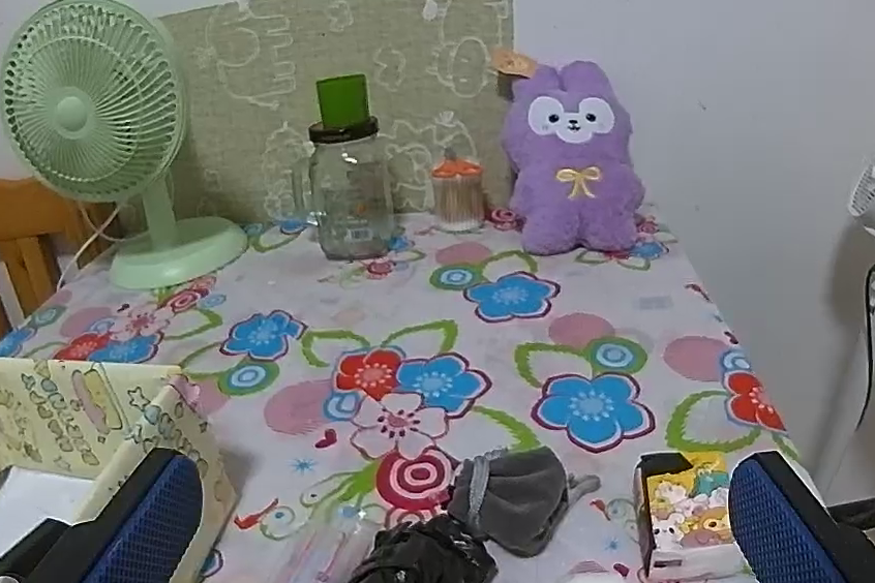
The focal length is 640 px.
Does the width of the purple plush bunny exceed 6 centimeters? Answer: yes
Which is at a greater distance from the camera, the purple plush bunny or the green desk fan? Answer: The farther one is the purple plush bunny.
